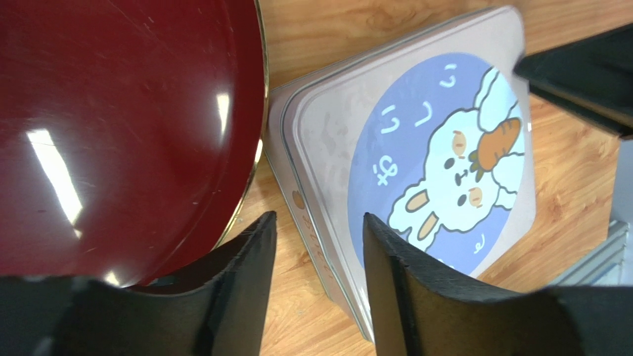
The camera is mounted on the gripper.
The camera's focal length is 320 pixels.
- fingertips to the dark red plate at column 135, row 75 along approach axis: 6.3 cm
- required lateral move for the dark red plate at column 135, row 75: Left
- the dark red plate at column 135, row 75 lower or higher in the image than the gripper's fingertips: Higher
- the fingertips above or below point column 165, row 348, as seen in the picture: Above
